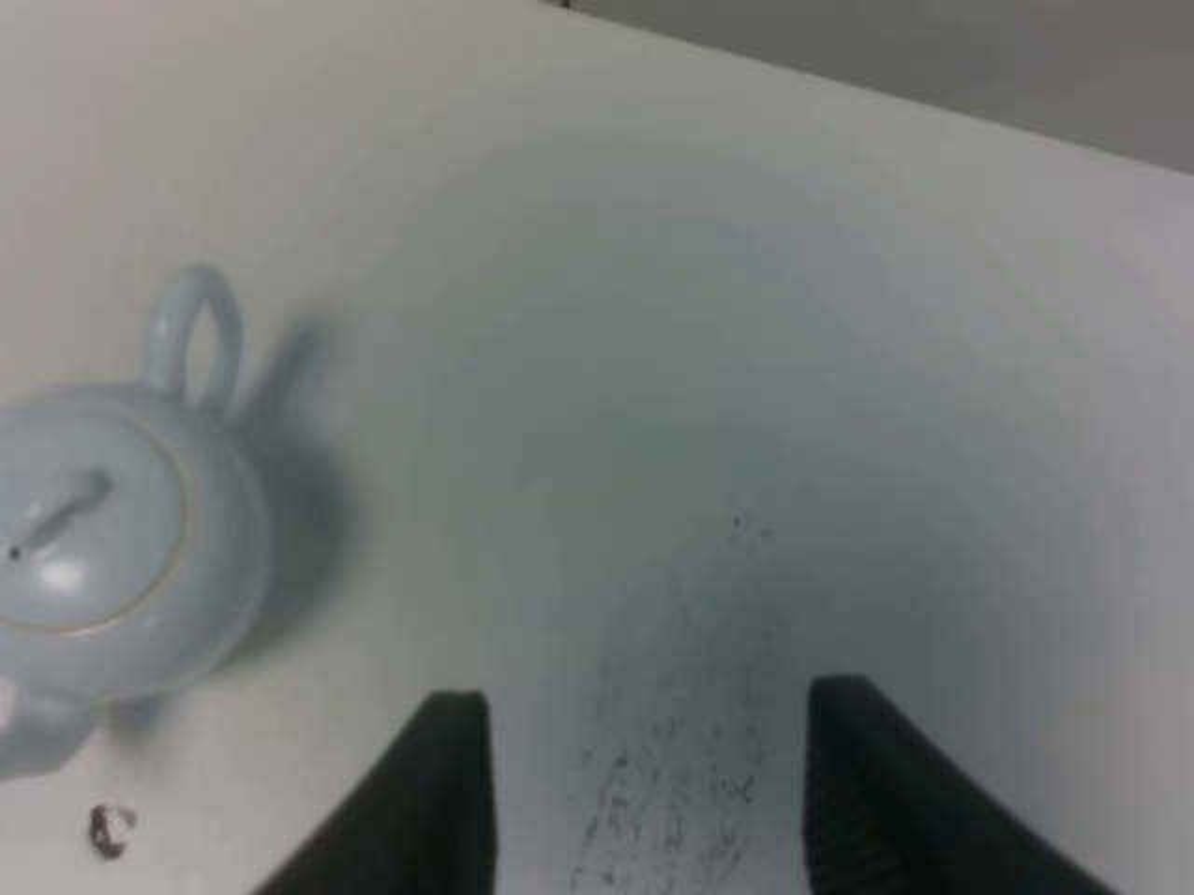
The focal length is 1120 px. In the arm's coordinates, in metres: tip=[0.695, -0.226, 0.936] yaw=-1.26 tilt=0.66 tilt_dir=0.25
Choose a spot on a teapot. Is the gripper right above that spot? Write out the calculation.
Teapot: pixel (135, 517)
Where the gripper would land: (580, 756)
Offset right in the picture ~ -0.093 m
Offset up in the picture ~ 0.047 m
Picture right, in the arm's axes = (cos(yaw), sin(yaw)) = (cos(-1.26), sin(-1.26)) = (0.306, -0.952)
Picture up, in the arm's axes = (-sin(yaw), cos(yaw)) = (0.952, 0.306)
Move = offset right * picture right + offset up * picture up = -0.093 * (0.306, -0.952) + 0.047 * (0.952, 0.306) = (0.016, 0.103) m
Goal = tip + move = (0.695, -0.226) + (0.016, 0.103) = (0.711, -0.123) m
Length of the move = sqrt(0.016**2 + 0.103**2) = 0.104 m
Lined up (within 0.02 m)? 0.104 >= 0.02, so no
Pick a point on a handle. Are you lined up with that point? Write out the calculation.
Handle: pixel (196, 288)
Where the gripper would land: (580, 756)
Offset right in the picture ~ -0.095 m
Offset up in the picture ~ 0.110 m
Picture right, in the arm's axes = (cos(yaw), sin(yaw)) = (cos(-1.26), sin(-1.26)) = (0.306, -0.952)
Picture up, in the arm's axes = (-sin(yaw), cos(yaw)) = (0.952, 0.306)
Move = offset right * picture right + offset up * picture up = -0.095 * (0.306, -0.952) + 0.110 * (0.952, 0.306) = (0.076, 0.124) m
Goal = tip + move = (0.695, -0.226) + (0.076, 0.124) = (0.771, -0.102) m
Length of the move = sqrt(0.076**2 + 0.124**2) = 0.145 m
Lined up (within 0.02 m)? 0.145 >= 0.02, so no
